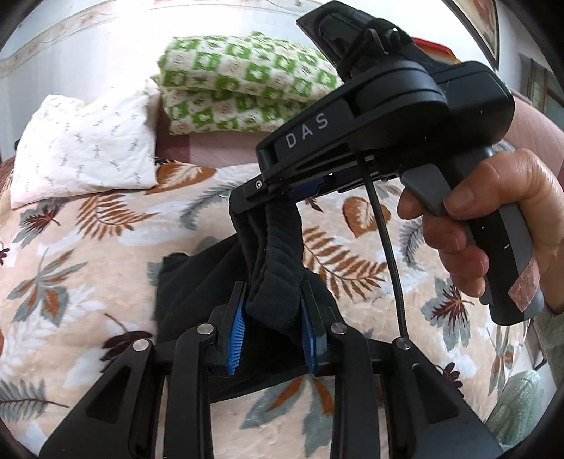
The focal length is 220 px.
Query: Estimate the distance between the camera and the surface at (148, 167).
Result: 34.9 centimeters.
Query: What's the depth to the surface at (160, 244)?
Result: 27.6 centimeters.
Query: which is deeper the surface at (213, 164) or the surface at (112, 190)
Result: The surface at (213, 164).
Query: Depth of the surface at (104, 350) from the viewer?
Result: 14.5 centimeters.
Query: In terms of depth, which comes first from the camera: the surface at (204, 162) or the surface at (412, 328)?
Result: The surface at (412, 328).
